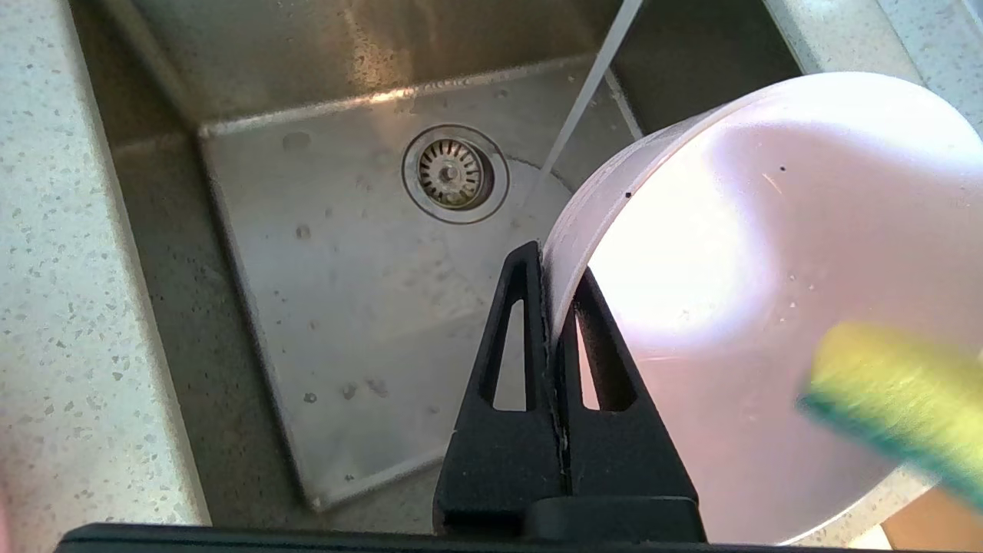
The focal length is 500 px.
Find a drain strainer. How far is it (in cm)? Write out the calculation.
Location: (455, 170)
Endpoints: (402, 174), (508, 174)
Apparent size = 508 - 402 = 106 px
Physical size ≈ 11.6 cm
Depth = focal length × physical size / apparent size = 500 × 11.6 / 106 = 54.7 cm
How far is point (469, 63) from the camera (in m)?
0.548
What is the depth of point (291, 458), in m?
0.430
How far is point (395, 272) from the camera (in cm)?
49.5
